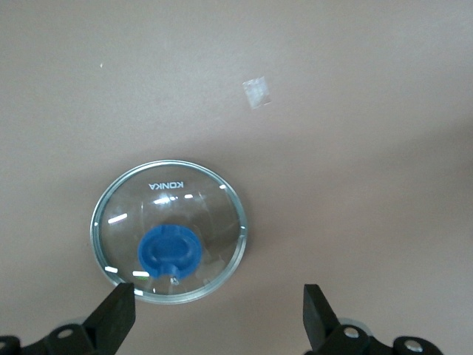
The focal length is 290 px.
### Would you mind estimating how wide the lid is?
about 17.4 cm

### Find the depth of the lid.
about 29.1 cm

